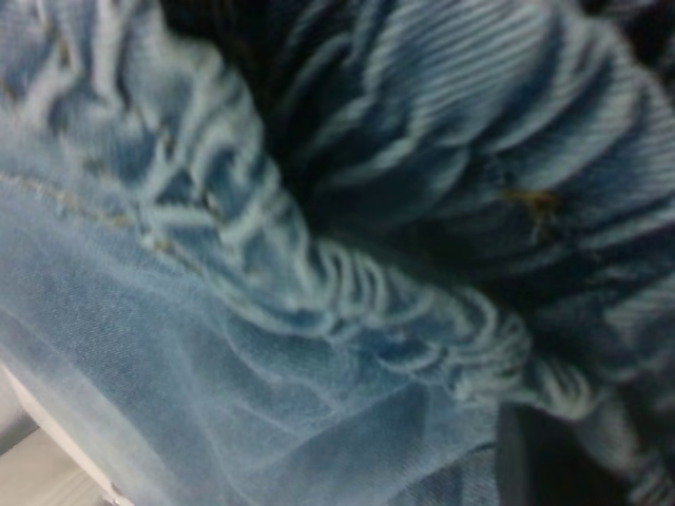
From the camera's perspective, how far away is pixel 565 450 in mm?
98

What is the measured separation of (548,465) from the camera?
0.094 m

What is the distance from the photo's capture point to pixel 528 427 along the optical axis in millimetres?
107

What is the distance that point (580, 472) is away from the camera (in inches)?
3.63
